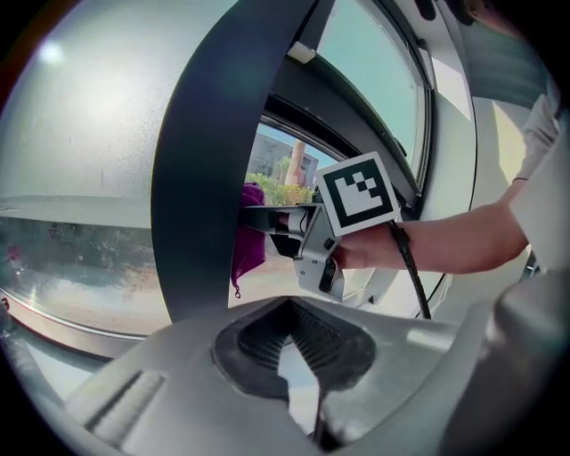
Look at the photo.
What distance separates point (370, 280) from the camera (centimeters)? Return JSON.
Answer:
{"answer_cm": 76.6}
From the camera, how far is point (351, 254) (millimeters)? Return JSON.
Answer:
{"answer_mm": 154}
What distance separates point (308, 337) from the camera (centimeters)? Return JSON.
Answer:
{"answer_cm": 7.7}
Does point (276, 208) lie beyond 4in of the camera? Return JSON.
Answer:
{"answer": true}
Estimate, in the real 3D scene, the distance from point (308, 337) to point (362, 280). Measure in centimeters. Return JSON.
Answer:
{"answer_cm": 91.3}
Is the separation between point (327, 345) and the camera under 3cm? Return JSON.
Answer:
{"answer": false}
